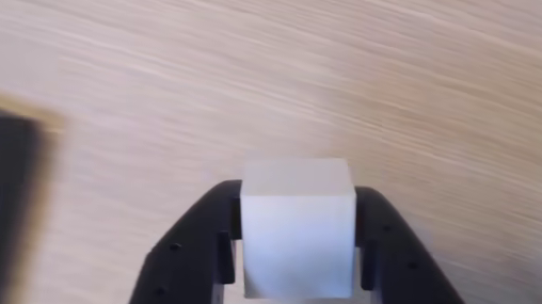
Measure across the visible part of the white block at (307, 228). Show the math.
Real size ≈ 2.7 cm
Opposite edges: (242, 228), (354, 228)
Size in pixels = 354 − 242 = 112 px
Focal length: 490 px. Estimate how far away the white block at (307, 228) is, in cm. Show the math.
Distance = focal length × real size / size in pixels = 490 × 2.7 / 112 = 11.8 cm
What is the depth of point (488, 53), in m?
0.184
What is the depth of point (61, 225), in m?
0.177
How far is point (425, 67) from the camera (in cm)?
18.4
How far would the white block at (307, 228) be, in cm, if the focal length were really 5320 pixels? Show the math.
Distance = focal length × real size / size in pixels = 5320 × 2.7 / 112 = 128.3 cm
